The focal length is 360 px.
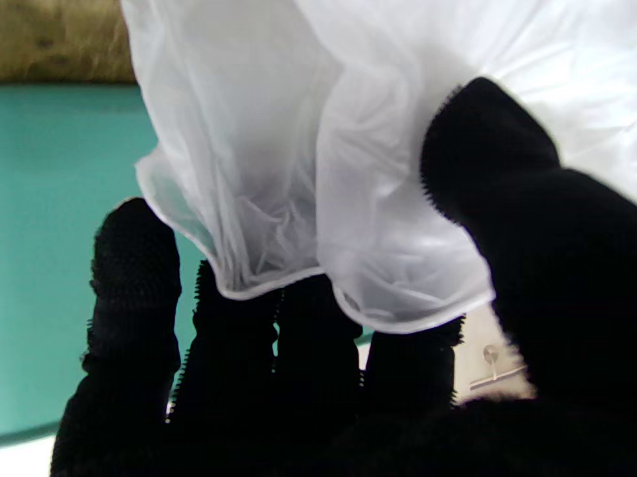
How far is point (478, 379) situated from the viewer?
25.79 inches

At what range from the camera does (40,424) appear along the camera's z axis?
0.446 ft

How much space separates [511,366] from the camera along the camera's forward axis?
2.238 feet

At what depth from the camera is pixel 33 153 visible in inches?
5.83

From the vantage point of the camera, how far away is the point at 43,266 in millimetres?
145

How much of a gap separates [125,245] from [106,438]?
0.046 metres

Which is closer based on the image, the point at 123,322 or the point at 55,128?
the point at 123,322

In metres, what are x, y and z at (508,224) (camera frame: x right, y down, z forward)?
(0.034, -0.002, 0.066)

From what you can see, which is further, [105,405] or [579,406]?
[105,405]

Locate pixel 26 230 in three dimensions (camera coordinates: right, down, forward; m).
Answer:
(-0.122, -0.003, 0.144)

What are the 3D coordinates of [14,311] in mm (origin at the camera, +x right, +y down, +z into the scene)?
(-123, 30, 140)

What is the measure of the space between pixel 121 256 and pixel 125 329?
0.065 feet

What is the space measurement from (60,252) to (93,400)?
89 mm

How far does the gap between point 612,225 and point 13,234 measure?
19.1 cm

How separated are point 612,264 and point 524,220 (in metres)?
0.014

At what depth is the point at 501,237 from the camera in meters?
0.066

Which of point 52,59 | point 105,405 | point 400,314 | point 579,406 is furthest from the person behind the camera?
point 52,59

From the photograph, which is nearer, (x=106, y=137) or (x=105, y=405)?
(x=105, y=405)

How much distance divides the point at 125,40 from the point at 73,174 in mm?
61

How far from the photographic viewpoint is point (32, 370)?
138 millimetres

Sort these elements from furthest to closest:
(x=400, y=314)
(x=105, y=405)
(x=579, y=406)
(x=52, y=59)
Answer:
(x=52, y=59) → (x=400, y=314) → (x=105, y=405) → (x=579, y=406)

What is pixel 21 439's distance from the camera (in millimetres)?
134

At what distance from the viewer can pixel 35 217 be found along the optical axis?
146mm
